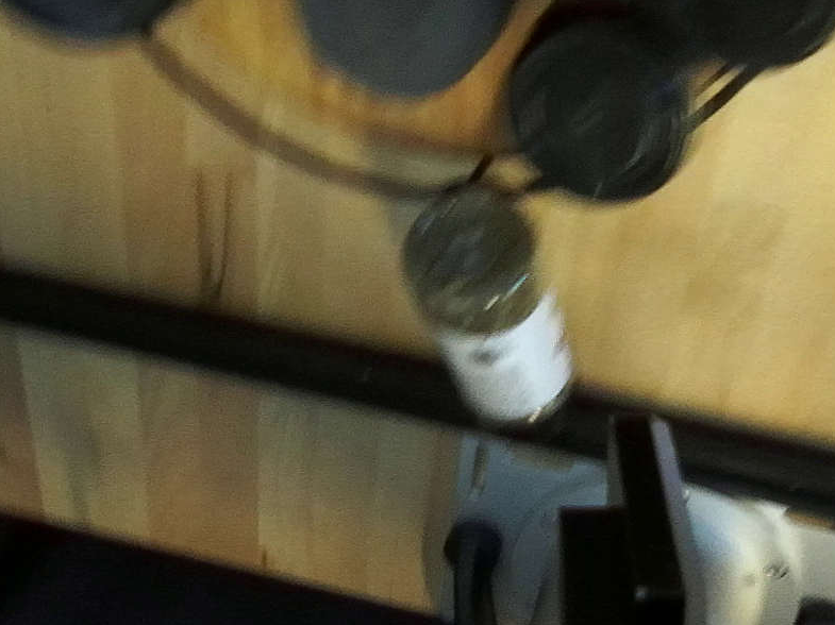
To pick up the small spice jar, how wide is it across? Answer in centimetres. 3.9
